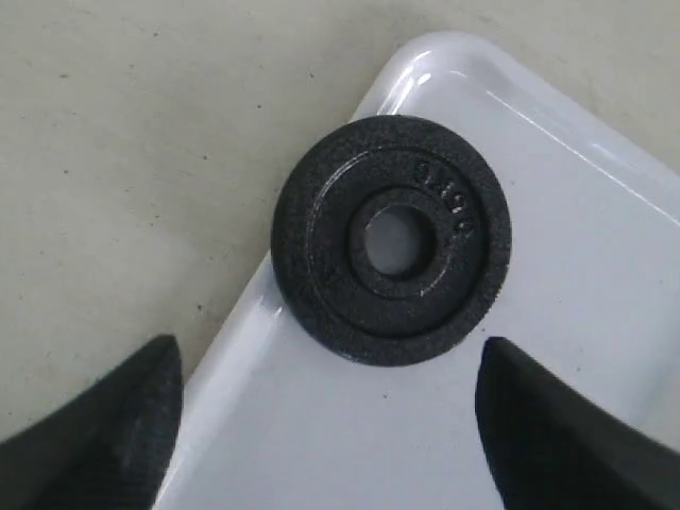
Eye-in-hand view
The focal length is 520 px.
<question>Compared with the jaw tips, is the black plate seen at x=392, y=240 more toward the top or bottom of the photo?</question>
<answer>Top</answer>
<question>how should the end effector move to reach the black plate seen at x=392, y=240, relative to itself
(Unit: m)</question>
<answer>0.02 m to the right, then 0.00 m up, then 0.08 m forward</answer>
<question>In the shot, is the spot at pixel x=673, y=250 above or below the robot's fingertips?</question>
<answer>Above</answer>
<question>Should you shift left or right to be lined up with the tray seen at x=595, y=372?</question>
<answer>Right</answer>
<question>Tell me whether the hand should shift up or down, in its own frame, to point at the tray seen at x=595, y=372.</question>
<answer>Down</answer>
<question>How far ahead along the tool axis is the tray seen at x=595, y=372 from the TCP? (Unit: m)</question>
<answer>Around 0.08 m</answer>
